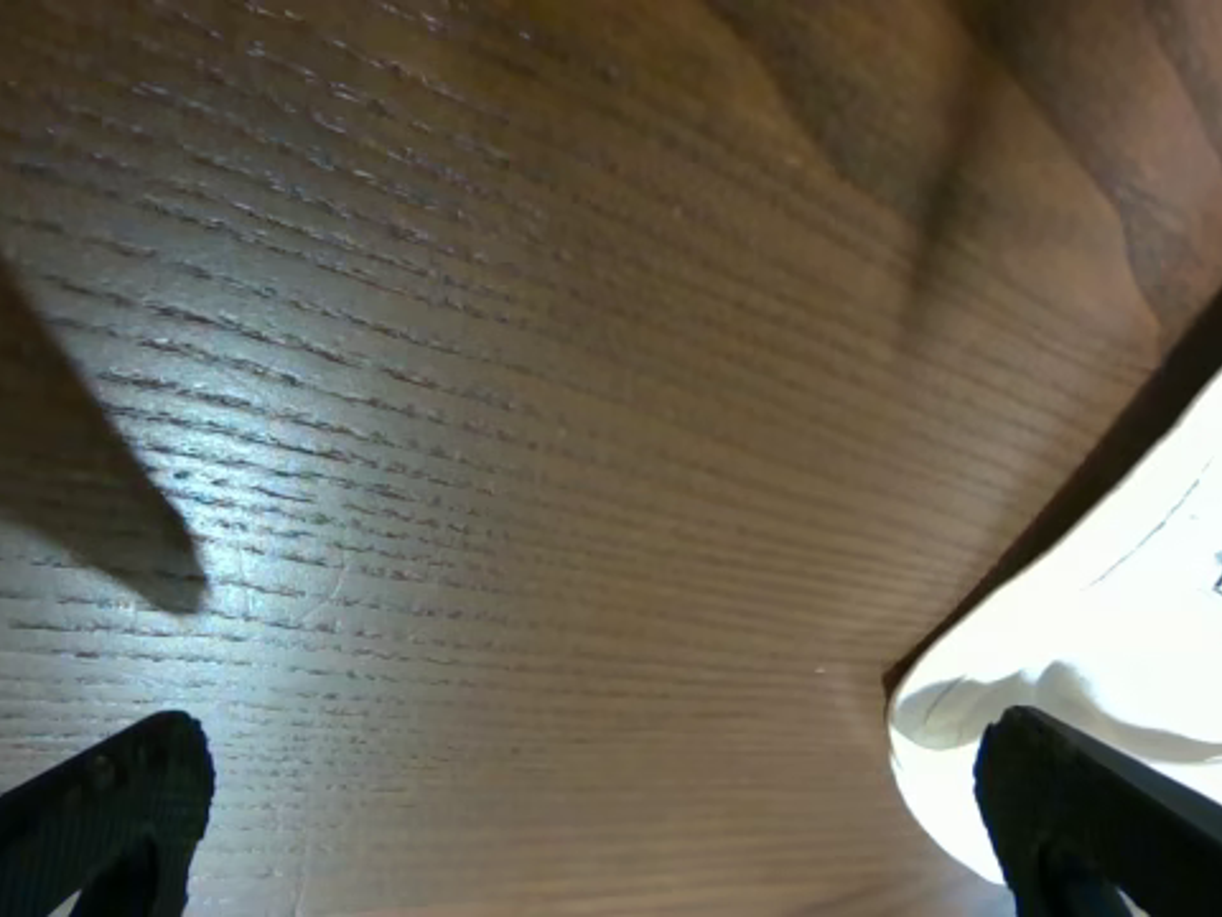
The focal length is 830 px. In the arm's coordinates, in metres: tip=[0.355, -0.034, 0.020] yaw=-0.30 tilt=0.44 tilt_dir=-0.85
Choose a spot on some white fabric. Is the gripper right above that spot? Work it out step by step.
White fabric: at (1197, 632)
Spot straight below the gripper: (509, 566)
Offset right in the image ≈ 0.143 m
Offset up in the image ≈ -0.052 m
Image right, in the arm's axes = (cos(yaw), sin(yaw)) = (cos(-0.30), sin(-0.30)) = (0.955, -0.296)
Image up, in the arm's axes = (-sin(yaw), cos(yaw)) = (0.296, 0.955)
Move = offset right × image right + offset up × image up = 0.143 × (0.955, -0.296) + (-0.052) × (0.296, 0.955) = (0.121, -0.092) m
Target = tip + move = (0.355, -0.034) + (0.121, -0.092) = (0.476, -0.126) m
Distance to move = √(0.121² + (-0.092)²) = 0.152 m
Lined up (within 0.02 m)? 0.152 ≥ 0.02, so no
